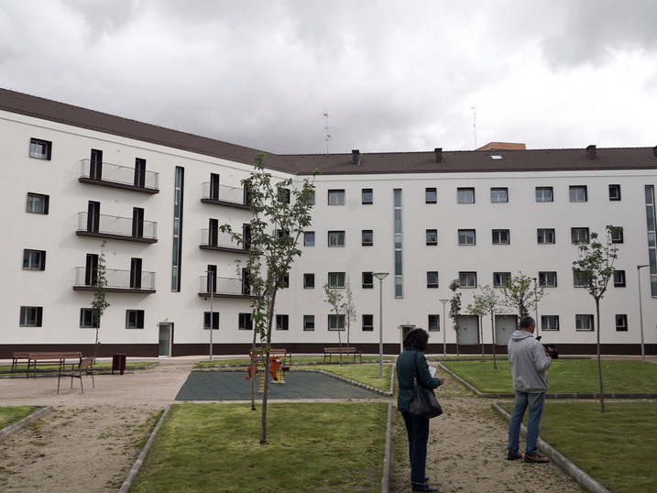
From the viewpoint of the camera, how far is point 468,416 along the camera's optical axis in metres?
14.9

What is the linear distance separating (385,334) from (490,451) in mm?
39667

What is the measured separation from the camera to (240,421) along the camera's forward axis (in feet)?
44.1

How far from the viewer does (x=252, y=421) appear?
13.4 meters

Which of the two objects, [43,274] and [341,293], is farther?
[341,293]

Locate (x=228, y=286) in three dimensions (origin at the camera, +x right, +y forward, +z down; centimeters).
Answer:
(-703, 4891, 278)

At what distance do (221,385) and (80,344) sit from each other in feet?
71.9

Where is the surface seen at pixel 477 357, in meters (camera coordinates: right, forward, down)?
(8.65, 40.81, 6.44)

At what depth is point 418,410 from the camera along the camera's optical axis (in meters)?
8.43

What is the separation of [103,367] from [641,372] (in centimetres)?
2186

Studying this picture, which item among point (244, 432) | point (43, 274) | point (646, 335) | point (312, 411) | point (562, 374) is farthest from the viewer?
point (646, 335)

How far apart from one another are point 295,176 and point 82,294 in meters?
19.9

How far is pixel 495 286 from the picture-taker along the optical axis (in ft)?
168

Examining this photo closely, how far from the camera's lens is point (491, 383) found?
812 inches

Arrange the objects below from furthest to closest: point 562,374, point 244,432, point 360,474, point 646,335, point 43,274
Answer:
1. point 646,335
2. point 43,274
3. point 562,374
4. point 244,432
5. point 360,474

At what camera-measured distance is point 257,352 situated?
46.4 feet

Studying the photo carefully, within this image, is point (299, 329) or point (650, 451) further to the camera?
point (299, 329)

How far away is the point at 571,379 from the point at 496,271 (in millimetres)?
30227

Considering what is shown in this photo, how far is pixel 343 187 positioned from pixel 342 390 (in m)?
34.7

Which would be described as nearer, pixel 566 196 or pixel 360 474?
pixel 360 474

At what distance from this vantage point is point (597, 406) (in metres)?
15.4

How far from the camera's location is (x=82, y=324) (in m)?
41.2

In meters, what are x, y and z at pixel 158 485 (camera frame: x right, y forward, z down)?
(-2.12, 8.70, 2.96)
